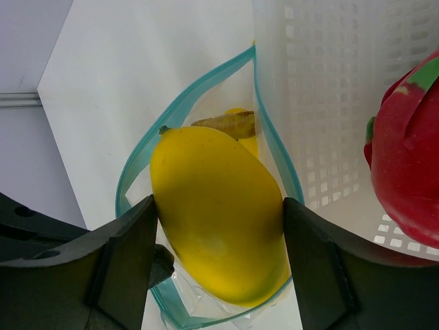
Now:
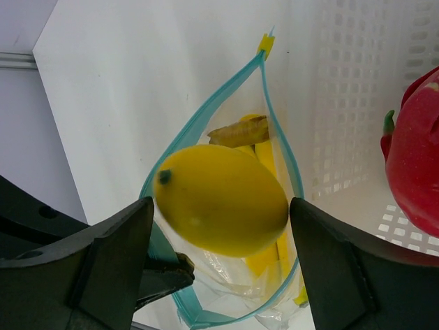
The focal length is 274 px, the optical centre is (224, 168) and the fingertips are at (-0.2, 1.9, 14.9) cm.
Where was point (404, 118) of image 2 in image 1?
[379, 124]
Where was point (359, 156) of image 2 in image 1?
[348, 167]
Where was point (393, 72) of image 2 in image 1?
[373, 78]
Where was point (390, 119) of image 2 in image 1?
[372, 127]
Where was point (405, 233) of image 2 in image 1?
[402, 243]
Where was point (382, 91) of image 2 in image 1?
[363, 98]
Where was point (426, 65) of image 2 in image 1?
[404, 69]
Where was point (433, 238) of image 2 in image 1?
[429, 248]
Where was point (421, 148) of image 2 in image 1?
[398, 154]
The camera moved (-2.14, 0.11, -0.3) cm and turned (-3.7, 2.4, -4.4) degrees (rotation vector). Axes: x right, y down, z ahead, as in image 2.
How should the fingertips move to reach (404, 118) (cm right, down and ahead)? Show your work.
Match in image 1: (379, 124)
Lens distortion: small
Corrected for the turn = (379, 124) rotated by (3.7, -2.4, 4.4) degrees = (369, 118)
Parallax in x = 369 - 404 = -35 px
Pixels from centre = 369 - 224 = 145 px
Depth = (focal length * move right - pixels from centre * move ahead) / parallax = (274 * (-2.14) - 145 * (-0.3)) / (-35) = (-586.36 - (-43.5)) / (-35) = -542.86 / (-35) = 15.5 cm
Right of the camera = (x - centre x) * depth / focal length = (404 - 224) * 15.5 / 274 = 10.2 cm
Down from the camera = (y - centre y) * depth / focal length = (118 - 168) * 15.5 / 274 = -2.8 cm
Offset = (right, down, depth) - fingertips = (10.2, -2.8, 15.5) - (-0.2, 1.9, 14.9) = (10.4, -4.7, 0.6) cm
Between the fingers? no
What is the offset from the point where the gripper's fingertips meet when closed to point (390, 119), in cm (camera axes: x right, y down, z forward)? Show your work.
Match in image 1: (372, 127)
Lens distortion: small
Corrected for the turn = (372, 127) rotated by (3.7, -2.4, 4.4) degrees = (362, 121)
Parallax in x = 362 - 390 = -28 px
Pixels from centre = 362 - 224 = 138 px
Depth = (focal length * move right - pixels from centre * move ahead) / parallax = (274 * (-2.14) - 138 * (-0.3)) / (-28) = (-586.36 - (-41.4)) / (-28) = -544.96 / (-28) = 19.5 cm
Right of the camera: about 12.0 cm
Down from the camera: about -3.5 cm
Offset = (right, down, depth) - fingertips = (12.0, -3.5, 19.5) - (-0.2, 1.9, 14.9) = (12.2, -5.4, 4.6) cm
Between the fingers? no
